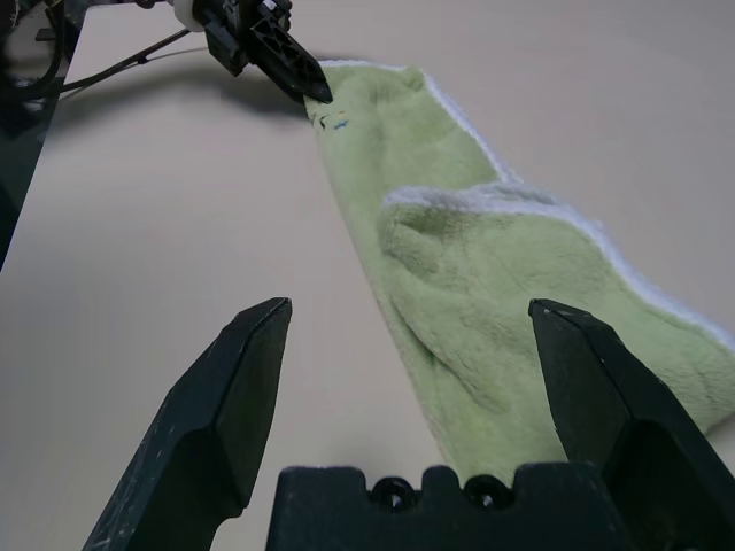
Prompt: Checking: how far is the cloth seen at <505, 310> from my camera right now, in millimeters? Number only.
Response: 213

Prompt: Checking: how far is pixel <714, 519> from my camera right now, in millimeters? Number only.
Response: 64

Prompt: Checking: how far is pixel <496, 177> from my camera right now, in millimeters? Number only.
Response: 294

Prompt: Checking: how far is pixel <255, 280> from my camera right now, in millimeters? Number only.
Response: 235

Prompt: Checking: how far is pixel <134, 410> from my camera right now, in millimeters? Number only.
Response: 184

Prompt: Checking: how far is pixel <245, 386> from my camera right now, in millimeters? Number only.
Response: 91

